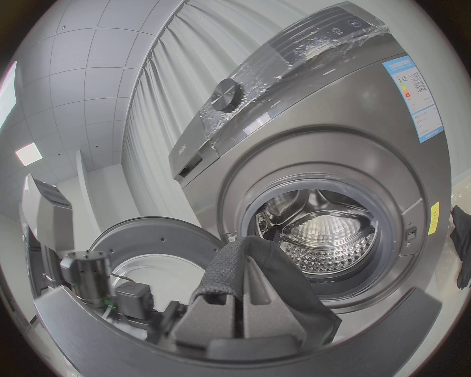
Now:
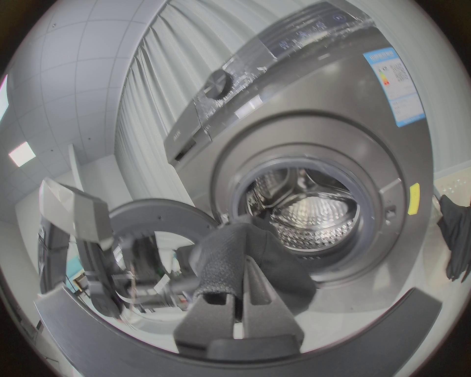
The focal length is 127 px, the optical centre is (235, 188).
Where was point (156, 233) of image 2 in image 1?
[158, 255]
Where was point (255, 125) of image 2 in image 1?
[267, 141]
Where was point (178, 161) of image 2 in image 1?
[183, 177]
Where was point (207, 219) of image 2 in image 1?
[213, 241]
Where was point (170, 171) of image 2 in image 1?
[176, 187]
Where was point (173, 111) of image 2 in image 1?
[179, 124]
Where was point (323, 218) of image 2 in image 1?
[334, 236]
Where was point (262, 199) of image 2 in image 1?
[270, 217]
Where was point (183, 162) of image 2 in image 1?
[188, 178]
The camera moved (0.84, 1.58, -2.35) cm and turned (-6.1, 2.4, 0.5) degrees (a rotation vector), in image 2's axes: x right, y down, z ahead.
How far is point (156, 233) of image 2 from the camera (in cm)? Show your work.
In image 1: (158, 255)
Lens distortion: too large to triangulate
Depth by eye ~ 27.8 cm
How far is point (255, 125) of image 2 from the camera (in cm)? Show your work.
In image 1: (267, 141)
Lens distortion: small
With the camera's turn undone = (267, 141) rotated by (6.1, -2.4, -0.5) degrees = (262, 125)
Shift in x = 262 - 255 = 7 px, too small to triangulate
Depth by eye ~ 21.0 cm
